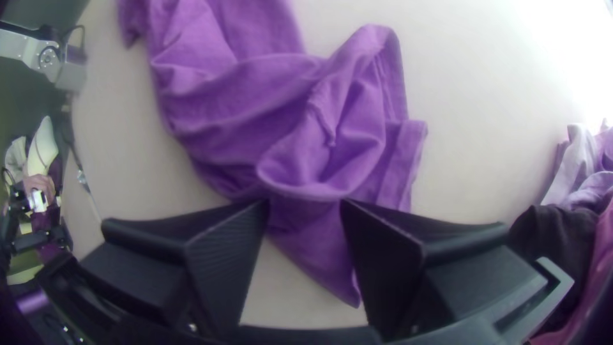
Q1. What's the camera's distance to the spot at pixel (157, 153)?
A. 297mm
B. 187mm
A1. B

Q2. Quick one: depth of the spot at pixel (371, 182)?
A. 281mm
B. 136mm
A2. B

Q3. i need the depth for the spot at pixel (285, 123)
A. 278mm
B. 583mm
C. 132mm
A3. C

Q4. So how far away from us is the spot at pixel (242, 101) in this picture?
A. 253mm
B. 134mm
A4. B

